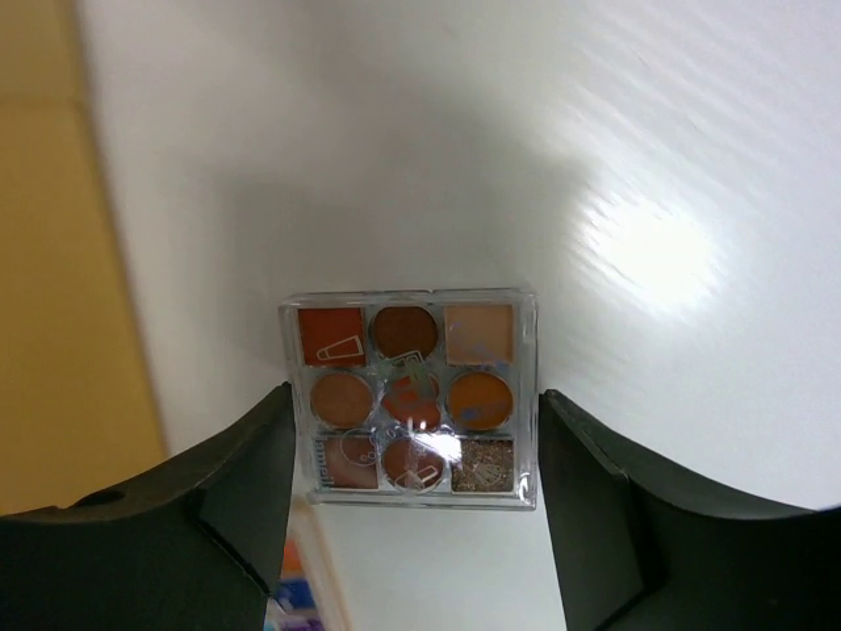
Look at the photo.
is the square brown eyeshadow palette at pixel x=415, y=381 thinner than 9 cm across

yes

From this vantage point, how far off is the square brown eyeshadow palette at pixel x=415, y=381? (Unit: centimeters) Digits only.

13.3

